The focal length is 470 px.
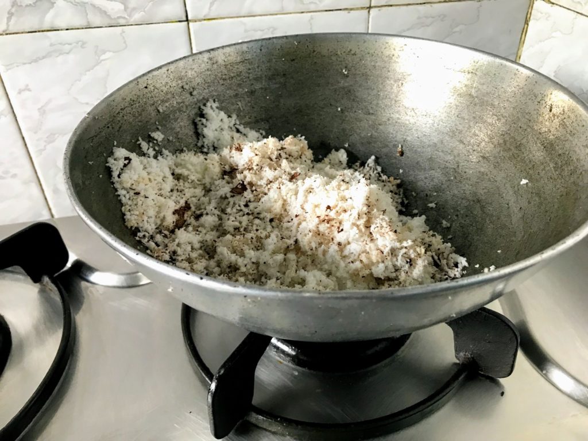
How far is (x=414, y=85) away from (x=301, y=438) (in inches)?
17.6

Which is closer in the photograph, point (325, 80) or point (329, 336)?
point (329, 336)

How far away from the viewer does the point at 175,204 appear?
1.82 ft

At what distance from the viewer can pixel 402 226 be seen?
0.60 m

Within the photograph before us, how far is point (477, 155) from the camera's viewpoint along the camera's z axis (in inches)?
23.1

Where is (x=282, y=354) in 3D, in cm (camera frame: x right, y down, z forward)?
(-1, 14, 51)

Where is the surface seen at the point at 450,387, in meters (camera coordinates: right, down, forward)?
(0.16, 0.17, 0.47)

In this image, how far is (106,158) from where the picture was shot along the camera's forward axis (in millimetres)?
502

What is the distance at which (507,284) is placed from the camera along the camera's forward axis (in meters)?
0.34

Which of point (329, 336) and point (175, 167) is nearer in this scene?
point (329, 336)

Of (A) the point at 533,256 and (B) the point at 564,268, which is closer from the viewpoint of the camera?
(A) the point at 533,256

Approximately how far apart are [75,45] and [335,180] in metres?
0.39

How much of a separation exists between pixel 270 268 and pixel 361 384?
15cm

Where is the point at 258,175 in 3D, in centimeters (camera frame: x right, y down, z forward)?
(-4, -6, 60)

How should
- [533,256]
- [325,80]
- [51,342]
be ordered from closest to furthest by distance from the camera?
[533,256] → [51,342] → [325,80]

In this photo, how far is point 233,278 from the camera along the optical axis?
50cm

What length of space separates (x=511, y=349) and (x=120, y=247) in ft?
1.23

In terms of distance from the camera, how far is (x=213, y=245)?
545 mm

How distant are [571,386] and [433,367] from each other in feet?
0.45

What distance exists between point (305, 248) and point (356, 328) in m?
0.21

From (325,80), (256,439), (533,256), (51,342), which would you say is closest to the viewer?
(533,256)

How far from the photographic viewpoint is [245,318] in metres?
0.34

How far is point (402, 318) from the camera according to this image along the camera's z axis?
0.32 meters
